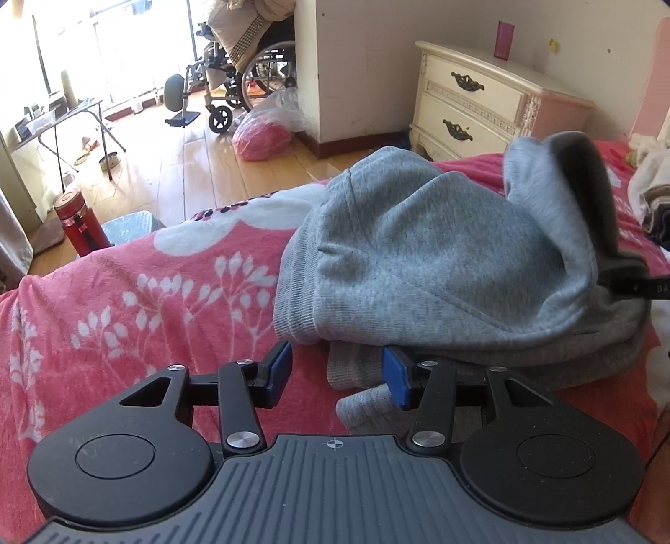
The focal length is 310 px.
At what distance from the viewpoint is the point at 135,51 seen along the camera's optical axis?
164.2cm

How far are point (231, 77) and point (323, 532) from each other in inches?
66.78

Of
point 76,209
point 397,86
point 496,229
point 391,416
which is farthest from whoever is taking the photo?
point 397,86

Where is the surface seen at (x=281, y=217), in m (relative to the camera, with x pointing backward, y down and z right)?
(-0.303, -0.057, -0.055)

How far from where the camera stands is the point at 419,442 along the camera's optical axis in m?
0.06

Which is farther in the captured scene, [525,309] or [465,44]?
[465,44]

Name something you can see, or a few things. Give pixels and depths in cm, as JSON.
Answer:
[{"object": "pink floral bedspread", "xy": [138, 301], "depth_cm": 23.1}]

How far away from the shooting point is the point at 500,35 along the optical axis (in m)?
0.78

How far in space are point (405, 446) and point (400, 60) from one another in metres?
1.39

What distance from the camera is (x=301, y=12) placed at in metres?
0.91

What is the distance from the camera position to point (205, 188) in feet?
3.92

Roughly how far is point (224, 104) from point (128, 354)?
1.77 metres

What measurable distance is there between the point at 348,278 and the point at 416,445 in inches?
4.63

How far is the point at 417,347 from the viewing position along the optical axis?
0.14 metres

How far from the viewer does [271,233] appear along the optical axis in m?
0.29

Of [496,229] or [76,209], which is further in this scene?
[76,209]

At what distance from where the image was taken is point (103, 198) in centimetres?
119.9

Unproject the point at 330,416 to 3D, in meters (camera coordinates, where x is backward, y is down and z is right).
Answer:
(-0.189, 0.091, -0.004)
